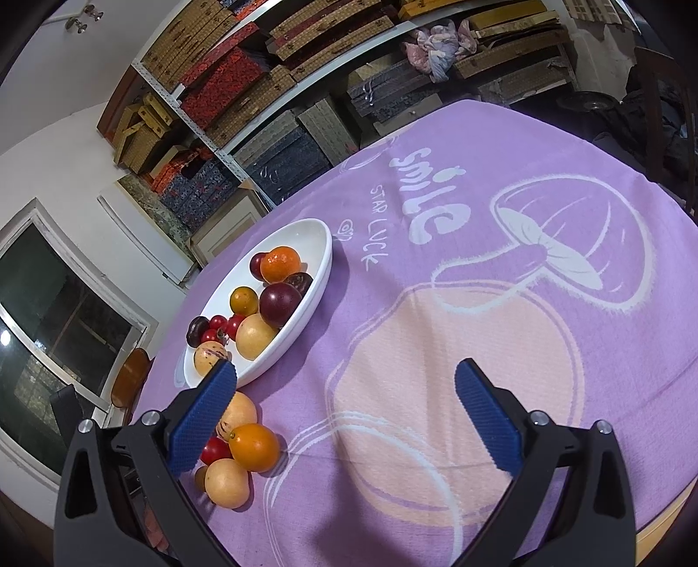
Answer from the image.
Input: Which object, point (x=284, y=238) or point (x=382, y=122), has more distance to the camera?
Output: As for point (x=284, y=238) and point (x=382, y=122), the farther away is point (x=382, y=122).
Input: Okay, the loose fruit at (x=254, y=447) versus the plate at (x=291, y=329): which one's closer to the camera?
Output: Between the loose fruit at (x=254, y=447) and the plate at (x=291, y=329), the lens is nearest to the loose fruit.
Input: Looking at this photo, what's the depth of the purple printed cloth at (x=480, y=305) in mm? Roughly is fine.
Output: From the lens, the purple printed cloth at (x=480, y=305) is about 158 millimetres away.
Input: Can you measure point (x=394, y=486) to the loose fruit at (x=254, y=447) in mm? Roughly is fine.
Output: The straight-line distance between point (x=394, y=486) and the loose fruit at (x=254, y=447) is 97 millimetres.
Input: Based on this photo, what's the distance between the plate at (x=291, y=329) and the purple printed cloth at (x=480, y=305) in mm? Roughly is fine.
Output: Measured in 3D, the distance from the plate at (x=291, y=329) to the purple printed cloth at (x=480, y=305) is 144 millimetres.
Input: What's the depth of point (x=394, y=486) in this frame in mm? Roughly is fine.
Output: Point (x=394, y=486) is at a depth of 113 millimetres.
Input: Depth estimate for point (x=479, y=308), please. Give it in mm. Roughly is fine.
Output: The distance between the lens and point (x=479, y=308) is 158 millimetres.
